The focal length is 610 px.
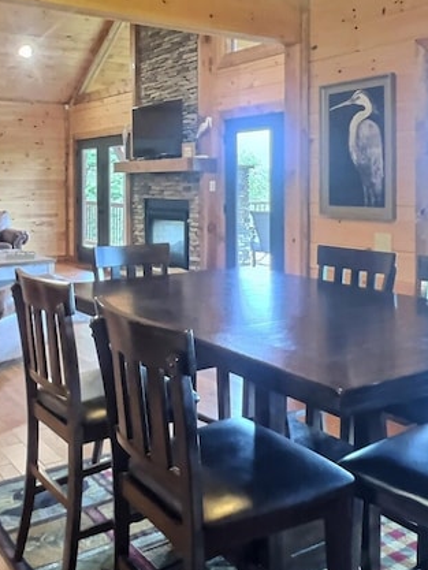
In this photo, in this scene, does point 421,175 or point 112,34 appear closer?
point 421,175

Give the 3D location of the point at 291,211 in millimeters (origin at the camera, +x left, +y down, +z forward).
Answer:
(-508, -507, 4119)

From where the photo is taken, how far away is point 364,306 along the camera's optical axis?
240 centimetres

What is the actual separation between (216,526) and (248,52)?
5.40 meters

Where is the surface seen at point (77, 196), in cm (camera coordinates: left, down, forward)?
(236, -154, 1024)

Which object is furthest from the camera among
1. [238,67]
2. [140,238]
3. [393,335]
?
[140,238]

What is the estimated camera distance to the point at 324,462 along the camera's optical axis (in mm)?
1782

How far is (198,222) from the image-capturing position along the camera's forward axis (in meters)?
7.09

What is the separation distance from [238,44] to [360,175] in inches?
127

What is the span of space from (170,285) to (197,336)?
3.04ft

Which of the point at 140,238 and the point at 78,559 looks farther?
the point at 140,238

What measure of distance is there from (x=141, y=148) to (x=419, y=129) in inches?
191

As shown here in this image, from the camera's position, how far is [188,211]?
23.8 ft

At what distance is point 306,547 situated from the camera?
2.31 metres

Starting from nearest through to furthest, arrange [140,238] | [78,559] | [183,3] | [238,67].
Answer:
1. [78,559]
2. [183,3]
3. [238,67]
4. [140,238]

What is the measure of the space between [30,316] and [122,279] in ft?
2.57

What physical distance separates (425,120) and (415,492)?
227cm

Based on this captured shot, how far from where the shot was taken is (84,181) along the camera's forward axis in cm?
1006

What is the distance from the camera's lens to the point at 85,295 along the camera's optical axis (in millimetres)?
2455

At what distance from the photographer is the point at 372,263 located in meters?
2.93

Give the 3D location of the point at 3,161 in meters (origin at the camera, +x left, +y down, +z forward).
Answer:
(3.46, -2.02, 9.56)

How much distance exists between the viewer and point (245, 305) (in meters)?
2.40

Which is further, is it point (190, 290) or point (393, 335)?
point (190, 290)
